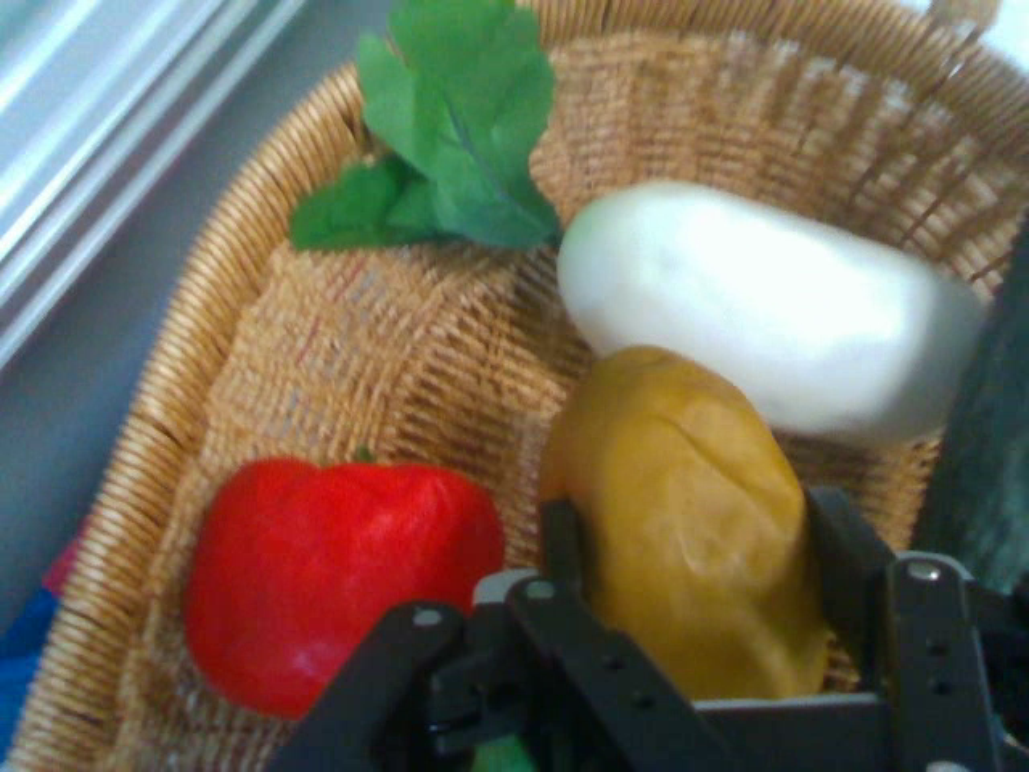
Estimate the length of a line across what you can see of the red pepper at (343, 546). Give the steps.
Actual size: about 7.6 cm
Edge pixels: (188, 646), (457, 473)
Apparent size = sqrt((457 - 188)^2 + (646 - 473)^2) = 320 px
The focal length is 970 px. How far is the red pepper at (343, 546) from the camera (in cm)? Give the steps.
Depth = focal length * actual size / apparent size = 970 * 7.6 / 320 = 23.0 cm
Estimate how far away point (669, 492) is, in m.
0.17
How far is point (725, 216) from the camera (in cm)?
26.3
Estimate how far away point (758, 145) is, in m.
0.31
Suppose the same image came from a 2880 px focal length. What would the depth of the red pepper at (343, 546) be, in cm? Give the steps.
Depth = focal length * actual size / apparent size = 2880 * 7.6 / 320 = 68.4 cm
